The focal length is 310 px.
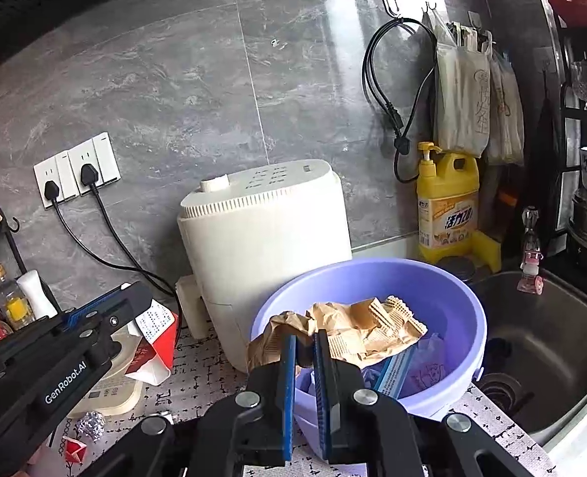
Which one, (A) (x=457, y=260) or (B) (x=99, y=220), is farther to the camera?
(A) (x=457, y=260)

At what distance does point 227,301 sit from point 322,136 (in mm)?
338

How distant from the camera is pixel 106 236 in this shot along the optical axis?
1.619 ft

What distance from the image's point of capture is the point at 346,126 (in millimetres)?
527

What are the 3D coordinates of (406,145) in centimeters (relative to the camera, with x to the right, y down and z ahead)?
(20.7, -17.5, 52.2)

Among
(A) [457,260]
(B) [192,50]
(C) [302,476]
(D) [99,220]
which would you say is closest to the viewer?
(C) [302,476]

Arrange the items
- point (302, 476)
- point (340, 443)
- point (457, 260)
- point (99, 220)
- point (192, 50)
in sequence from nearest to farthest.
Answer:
point (340, 443) < point (302, 476) < point (192, 50) < point (99, 220) < point (457, 260)

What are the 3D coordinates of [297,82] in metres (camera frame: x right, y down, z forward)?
(0.005, -0.272, 0.483)

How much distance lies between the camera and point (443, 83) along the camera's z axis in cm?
47.1

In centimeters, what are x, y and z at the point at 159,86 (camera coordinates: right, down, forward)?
(-22.4, -25.9, 43.5)

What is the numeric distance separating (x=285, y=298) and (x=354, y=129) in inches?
14.60

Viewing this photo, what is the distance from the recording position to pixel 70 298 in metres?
0.509

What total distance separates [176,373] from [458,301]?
16.60 inches

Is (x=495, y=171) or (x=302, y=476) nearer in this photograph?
(x=302, y=476)

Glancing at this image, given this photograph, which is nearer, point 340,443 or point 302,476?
point 340,443

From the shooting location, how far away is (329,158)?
0.542 meters

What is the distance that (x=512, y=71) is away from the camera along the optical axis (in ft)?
1.491

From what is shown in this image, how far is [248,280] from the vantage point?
12.99 inches

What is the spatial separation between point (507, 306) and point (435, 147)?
355 millimetres

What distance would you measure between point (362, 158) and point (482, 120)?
0.259 m

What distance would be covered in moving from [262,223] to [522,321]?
0.573 meters

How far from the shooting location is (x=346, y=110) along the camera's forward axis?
1.695 feet

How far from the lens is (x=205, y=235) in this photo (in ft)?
1.041
